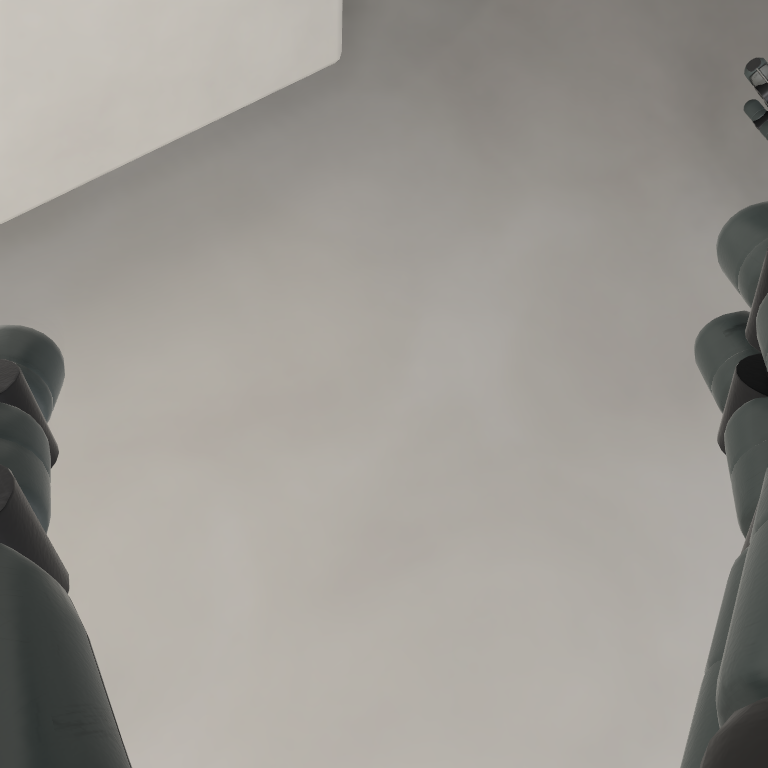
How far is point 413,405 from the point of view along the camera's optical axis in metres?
0.729

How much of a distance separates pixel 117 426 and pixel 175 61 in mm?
383

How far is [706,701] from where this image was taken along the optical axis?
6.8 cm

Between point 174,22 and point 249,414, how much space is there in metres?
0.389

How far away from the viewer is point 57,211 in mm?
752

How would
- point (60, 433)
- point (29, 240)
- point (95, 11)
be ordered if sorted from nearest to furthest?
point (95, 11), point (60, 433), point (29, 240)

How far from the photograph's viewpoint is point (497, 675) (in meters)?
0.666

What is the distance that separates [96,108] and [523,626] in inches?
25.71

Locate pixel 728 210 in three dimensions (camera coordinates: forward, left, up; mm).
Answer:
(825, -456, 230)

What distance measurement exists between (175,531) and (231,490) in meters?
0.072

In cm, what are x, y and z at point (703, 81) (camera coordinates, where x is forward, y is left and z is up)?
(87.1, -44.7, 42.3)

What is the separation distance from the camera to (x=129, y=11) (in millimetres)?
464

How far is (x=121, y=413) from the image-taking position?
0.701m

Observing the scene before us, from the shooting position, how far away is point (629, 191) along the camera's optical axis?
82.0cm

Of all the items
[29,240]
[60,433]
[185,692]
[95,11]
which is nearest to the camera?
[95,11]

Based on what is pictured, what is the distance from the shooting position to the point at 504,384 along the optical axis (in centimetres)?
74.4

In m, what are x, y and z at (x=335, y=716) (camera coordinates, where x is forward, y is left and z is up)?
(0.645, 0.050, -0.344)

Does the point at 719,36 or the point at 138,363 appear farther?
the point at 719,36

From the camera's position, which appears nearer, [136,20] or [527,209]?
[136,20]

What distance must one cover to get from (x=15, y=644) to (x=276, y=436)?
653 mm

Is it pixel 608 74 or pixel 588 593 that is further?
pixel 608 74

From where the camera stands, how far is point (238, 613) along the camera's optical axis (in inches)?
26.03

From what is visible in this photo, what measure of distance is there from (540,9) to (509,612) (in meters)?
0.807
